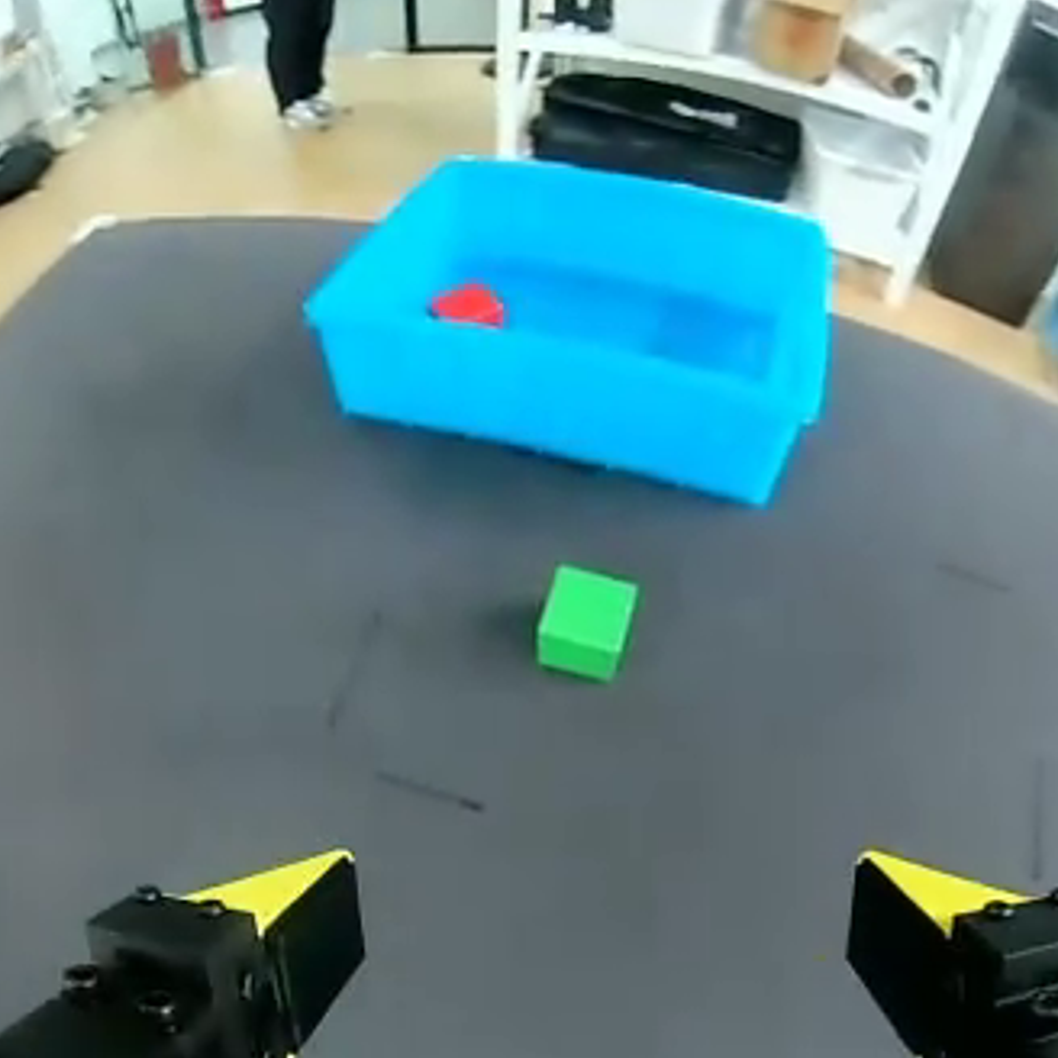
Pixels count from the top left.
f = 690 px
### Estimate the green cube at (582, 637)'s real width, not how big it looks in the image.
3.1 cm

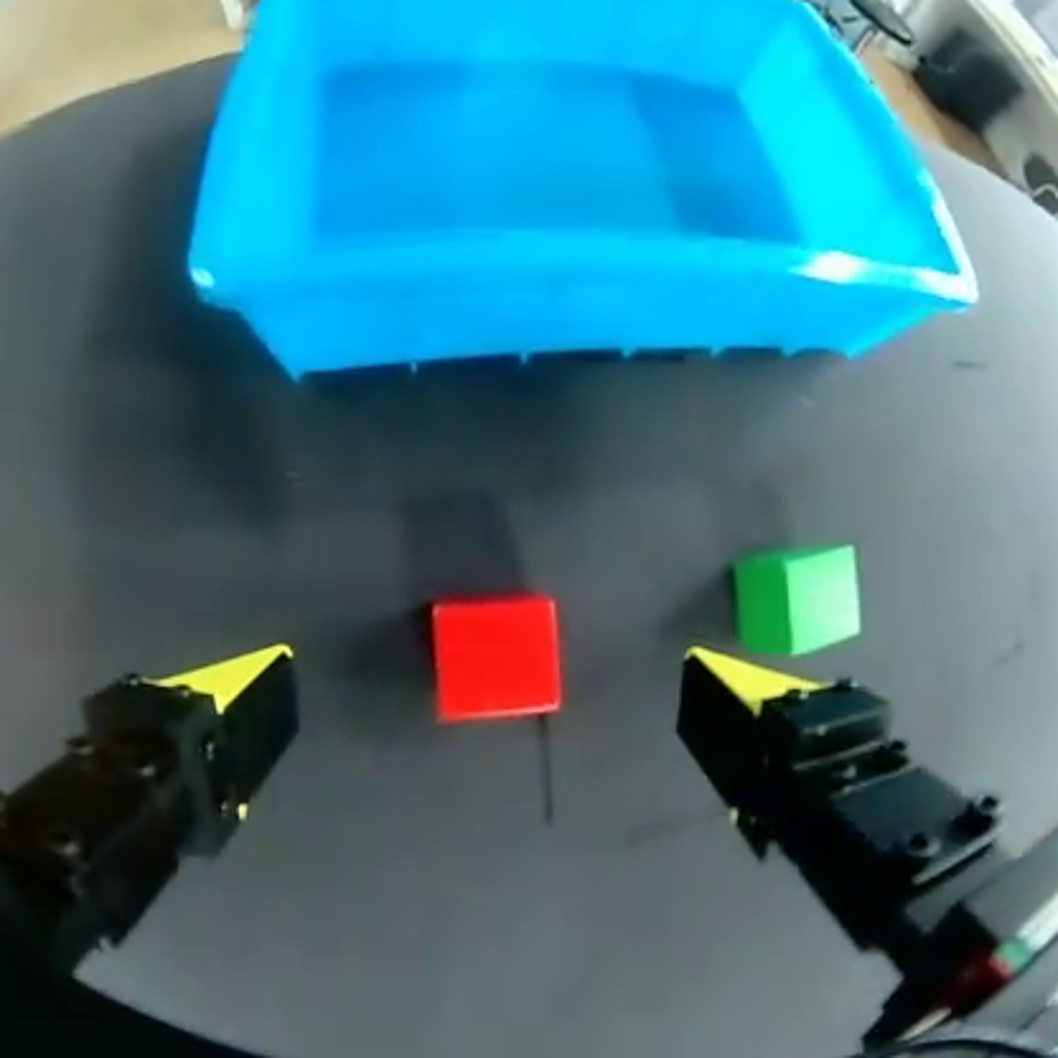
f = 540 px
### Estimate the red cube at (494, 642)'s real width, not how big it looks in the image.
3.0 cm

